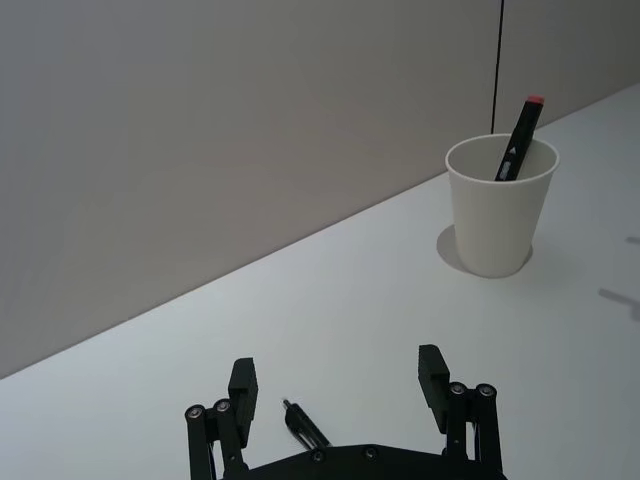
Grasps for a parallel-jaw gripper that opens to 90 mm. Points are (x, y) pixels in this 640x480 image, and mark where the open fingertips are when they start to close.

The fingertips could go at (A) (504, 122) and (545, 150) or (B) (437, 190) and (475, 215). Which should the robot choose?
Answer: A

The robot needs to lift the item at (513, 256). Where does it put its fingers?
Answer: [[481, 134], [566, 127]]

